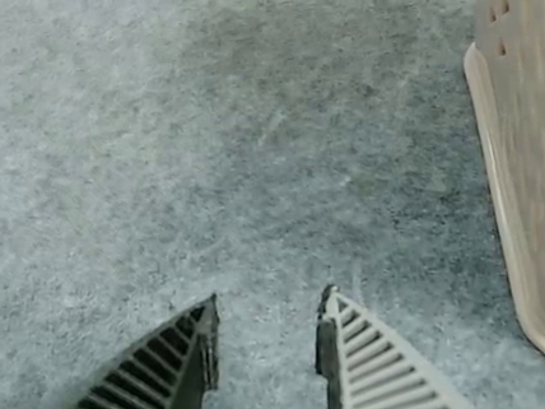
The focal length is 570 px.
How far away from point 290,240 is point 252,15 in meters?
0.133

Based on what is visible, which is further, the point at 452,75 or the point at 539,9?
the point at 452,75

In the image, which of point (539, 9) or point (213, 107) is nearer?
point (539, 9)

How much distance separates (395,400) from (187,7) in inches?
10.35

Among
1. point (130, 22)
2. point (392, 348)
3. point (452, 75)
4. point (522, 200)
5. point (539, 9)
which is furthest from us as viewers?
point (130, 22)

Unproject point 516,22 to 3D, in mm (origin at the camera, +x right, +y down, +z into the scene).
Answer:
(63, -47, 154)

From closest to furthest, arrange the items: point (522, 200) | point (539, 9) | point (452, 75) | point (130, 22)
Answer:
point (539, 9) < point (522, 200) < point (452, 75) < point (130, 22)

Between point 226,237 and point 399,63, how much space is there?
0.336 ft

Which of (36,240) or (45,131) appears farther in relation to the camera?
(45,131)

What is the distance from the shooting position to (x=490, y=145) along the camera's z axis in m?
0.199

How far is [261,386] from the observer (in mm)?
180

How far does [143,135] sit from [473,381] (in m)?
0.170

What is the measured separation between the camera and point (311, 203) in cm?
21.5

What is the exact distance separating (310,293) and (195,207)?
0.206 feet

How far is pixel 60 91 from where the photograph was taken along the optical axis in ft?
0.972

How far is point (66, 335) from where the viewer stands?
0.690 ft

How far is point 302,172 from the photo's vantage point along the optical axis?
0.734 ft

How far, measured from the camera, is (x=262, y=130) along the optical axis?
242mm

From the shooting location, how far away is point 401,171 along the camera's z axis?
0.212m

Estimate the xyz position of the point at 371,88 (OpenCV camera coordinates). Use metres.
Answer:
(0.040, -0.047, 0.238)

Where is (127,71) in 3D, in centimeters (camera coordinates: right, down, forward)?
(-7.3, -6.7, 29.0)

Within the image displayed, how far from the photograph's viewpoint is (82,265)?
227mm

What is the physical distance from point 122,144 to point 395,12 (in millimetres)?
135
